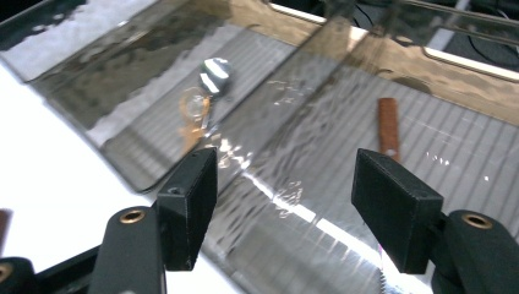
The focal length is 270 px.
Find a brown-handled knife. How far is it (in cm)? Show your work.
Location: (388, 130)
Edge pixels: (379, 130), (398, 129)
Size in the image = sqrt((398 - 379)**2 + (130 - 129)**2) = 19 px
Actual size ~ 1.7 cm
Distance = focal length * actual size / size in the image = 270 * 1.7 / 19 = 24.2 cm
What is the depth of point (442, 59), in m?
0.245
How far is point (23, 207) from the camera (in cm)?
25.8
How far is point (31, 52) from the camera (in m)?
0.351
